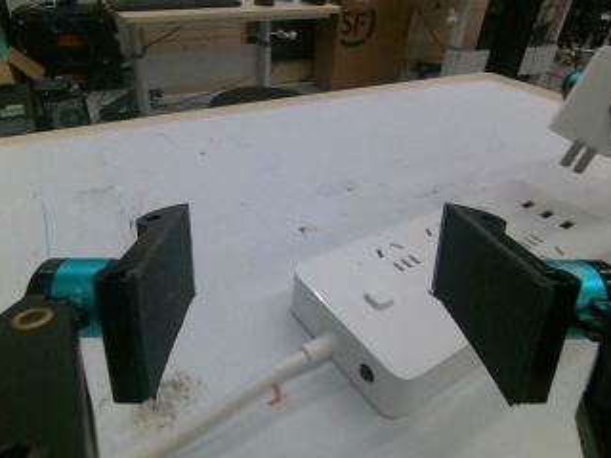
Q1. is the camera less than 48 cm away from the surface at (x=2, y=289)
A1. Yes.

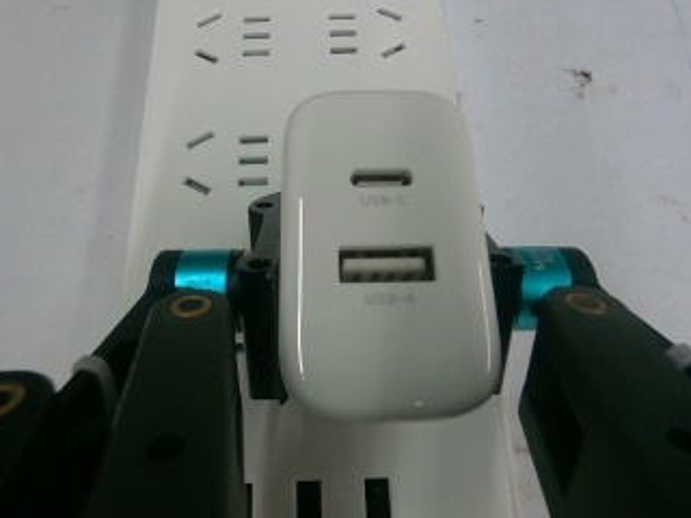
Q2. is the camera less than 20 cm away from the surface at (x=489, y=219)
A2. Yes.

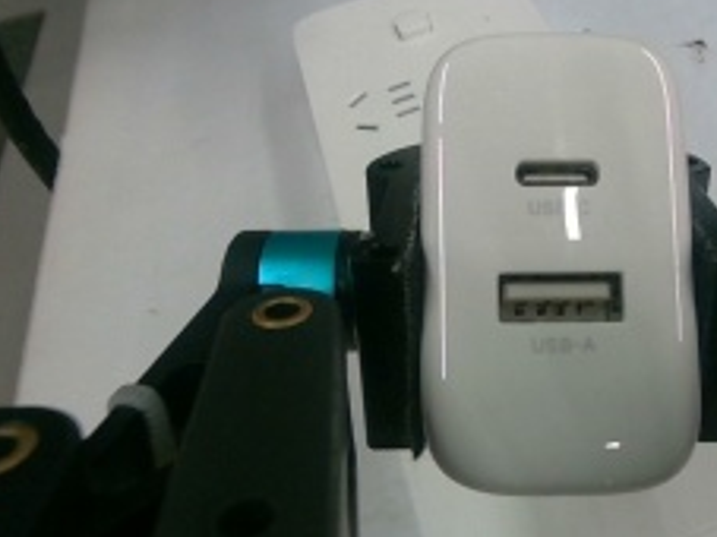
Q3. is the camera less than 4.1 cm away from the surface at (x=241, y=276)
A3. No.

